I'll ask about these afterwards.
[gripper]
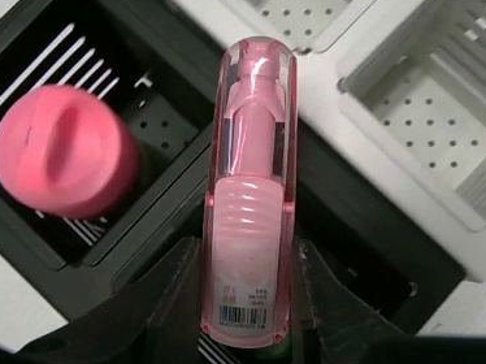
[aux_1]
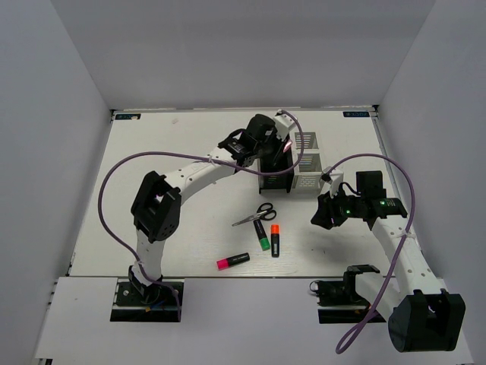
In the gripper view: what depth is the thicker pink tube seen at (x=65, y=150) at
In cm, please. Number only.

16.0

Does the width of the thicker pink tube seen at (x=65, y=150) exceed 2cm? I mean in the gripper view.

yes

